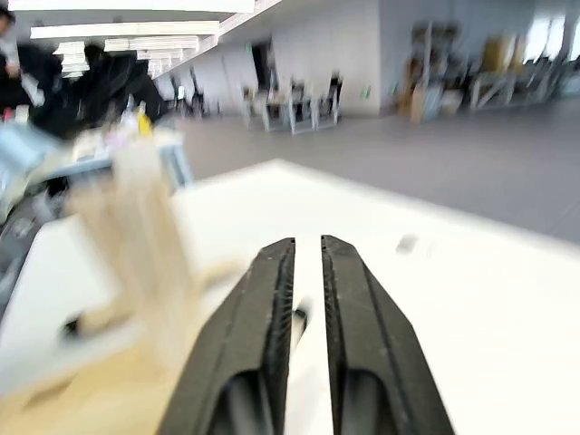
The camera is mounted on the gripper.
the surface at (x=336, y=294) distance from viewpoint (inches): 2.6
distance from camera to the surface at (x=333, y=276) (inches): 2.8
direct distance the surface at (x=423, y=367)–the surface at (x=377, y=290) (inches): 0.7
camera range to the surface at (x=377, y=290) (inches): 2.7
the surface at (x=423, y=367) depth estimate (inches): 2.3
